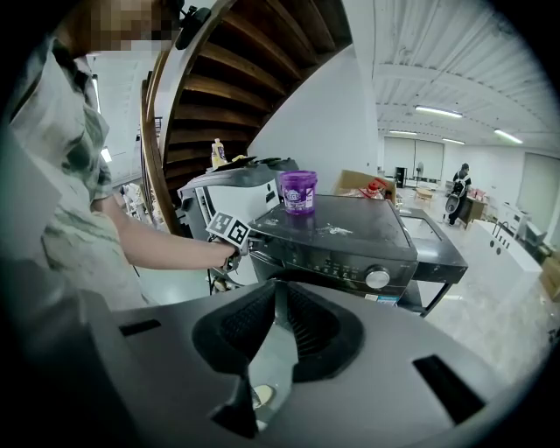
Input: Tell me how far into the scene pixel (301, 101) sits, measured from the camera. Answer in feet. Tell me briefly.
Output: Roughly 4.6 ft from the viewpoint.
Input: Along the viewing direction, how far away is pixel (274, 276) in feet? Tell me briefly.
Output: About 1.8 ft.
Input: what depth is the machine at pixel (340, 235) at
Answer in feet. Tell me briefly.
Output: Roughly 1.3 ft.
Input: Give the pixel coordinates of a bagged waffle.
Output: I don't see the bagged waffle anywhere in the frame.
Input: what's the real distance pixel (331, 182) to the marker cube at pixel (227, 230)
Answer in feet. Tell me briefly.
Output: Around 5.6 ft.
